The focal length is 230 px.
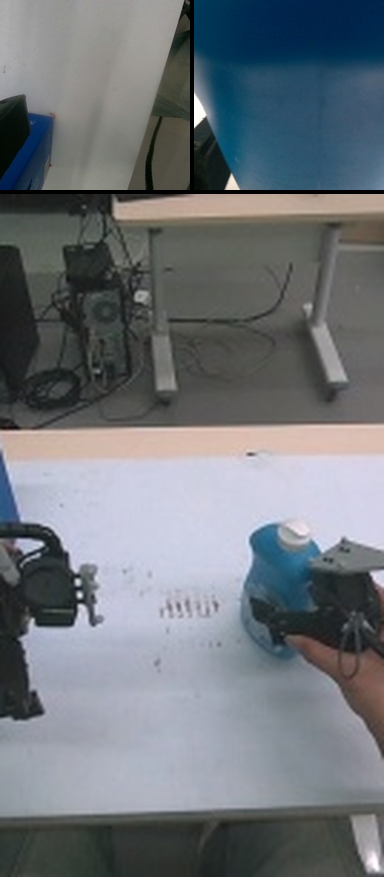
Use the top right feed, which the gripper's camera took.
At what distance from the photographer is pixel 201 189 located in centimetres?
7.1

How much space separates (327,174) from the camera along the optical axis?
5.6cm

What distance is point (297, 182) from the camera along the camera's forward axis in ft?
0.194

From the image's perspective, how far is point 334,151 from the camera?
0.051 metres

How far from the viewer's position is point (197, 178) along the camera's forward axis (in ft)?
0.229
